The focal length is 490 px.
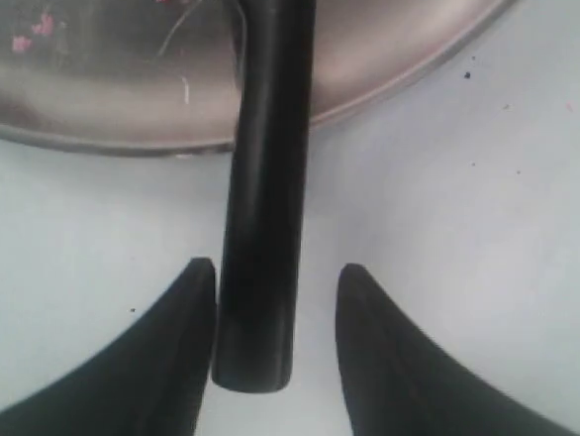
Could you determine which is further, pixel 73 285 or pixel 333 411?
pixel 333 411

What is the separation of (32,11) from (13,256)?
73mm

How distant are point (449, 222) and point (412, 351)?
10.3cm

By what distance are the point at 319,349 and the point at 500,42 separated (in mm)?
123

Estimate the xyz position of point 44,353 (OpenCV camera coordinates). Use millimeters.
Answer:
(-81, 44, 163)

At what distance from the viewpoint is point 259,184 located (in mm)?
119

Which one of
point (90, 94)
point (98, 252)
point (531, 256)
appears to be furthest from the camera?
point (531, 256)

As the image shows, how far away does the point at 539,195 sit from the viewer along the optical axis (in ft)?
0.60

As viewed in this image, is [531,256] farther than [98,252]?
Yes

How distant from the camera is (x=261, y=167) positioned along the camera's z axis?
0.12 meters

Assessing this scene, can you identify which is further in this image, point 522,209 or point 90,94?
point 522,209

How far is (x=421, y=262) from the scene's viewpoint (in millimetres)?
181

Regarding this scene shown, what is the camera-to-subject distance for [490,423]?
65 millimetres

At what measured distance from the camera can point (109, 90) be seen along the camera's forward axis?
132 millimetres

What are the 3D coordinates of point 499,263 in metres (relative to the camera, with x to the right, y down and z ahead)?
(0.079, 0.017, 0.188)

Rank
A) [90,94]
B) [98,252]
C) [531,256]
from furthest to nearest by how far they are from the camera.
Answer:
[531,256] > [98,252] > [90,94]

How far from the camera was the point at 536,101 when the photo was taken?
169 millimetres

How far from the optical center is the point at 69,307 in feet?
0.52

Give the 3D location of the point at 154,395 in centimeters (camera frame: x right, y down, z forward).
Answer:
(-1.9, 2.5, 6.9)

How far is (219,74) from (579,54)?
0.12 m

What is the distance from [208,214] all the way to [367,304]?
2.99 inches

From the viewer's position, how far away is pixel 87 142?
133mm

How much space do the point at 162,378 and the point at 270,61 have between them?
3.03 inches
